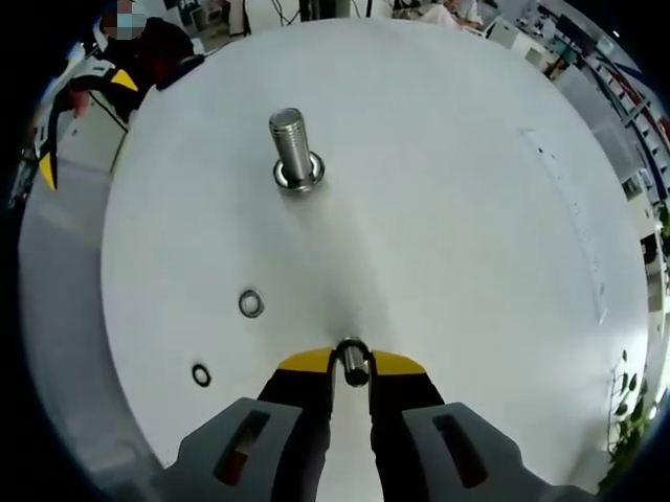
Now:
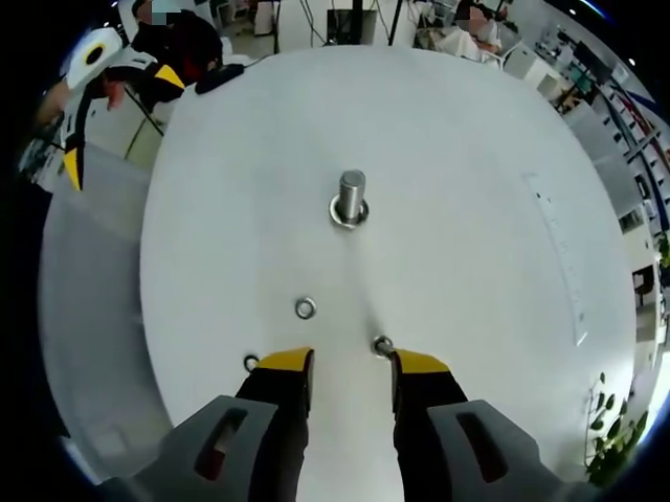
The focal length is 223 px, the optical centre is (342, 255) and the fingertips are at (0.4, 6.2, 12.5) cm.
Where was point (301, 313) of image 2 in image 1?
[246, 310]
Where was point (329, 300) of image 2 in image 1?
[279, 291]
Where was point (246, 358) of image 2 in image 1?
[194, 368]
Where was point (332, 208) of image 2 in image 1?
[278, 172]
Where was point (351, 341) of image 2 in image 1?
[313, 343]
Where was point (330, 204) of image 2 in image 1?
[276, 168]
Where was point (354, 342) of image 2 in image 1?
[317, 344]
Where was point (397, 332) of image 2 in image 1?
[376, 325]
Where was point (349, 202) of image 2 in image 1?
[291, 153]
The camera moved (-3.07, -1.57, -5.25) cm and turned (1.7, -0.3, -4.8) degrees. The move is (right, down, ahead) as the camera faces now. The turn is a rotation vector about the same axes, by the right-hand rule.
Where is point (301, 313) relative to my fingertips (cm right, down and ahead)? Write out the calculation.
Match in image 1: (246, 310)
Lens distortion: too large to triangulate
Depth ~ 19.0 cm
Right of the camera ~ -3.7 cm
Down from the camera ~ 5.1 cm
From the fingertips = (right, down, depth) - fingertips = (-3.7, 5.1, 19.0) - (0.4, 6.2, 12.5) = (-4.1, -1.1, 6.5) cm
Would closing now pinch that exact spot? no
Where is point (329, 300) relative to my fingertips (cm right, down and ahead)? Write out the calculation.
Match in image 1: (279, 291)
Lens distortion: small
Corrected for the turn = (279, 291) rotated by (-1.7, 0.3, 4.8) degrees = (277, 292)
Shift in x = 277 - 329 = -52 px
Pixels from centre = 277 - 342 = -65 px
Depth = (focal length * move right - pixels from centre * move ahead) / shift = (223 * (-3.07) - (-65) * (-5.25)) / (-52) = (-684.61 - 341.25) / (-52) = -1025.86 / (-52) = 19.7 cm
Right of the camera = (x - centre x) * depth / focal length = (329 - 342) * 19.7 / 223 = -1.1 cm
Down from the camera = (y - centre y) * depth / focal length = (300 - 255) * 19.7 / 223 = 4.0 cm
From the fingertips = (right, down, depth) - fingertips = (-1.1, 4.0, 19.7) - (0.4, 6.2, 12.5) = (-1.5, -2.2, 7.2) cm
Would closing now pinch that exact spot? no
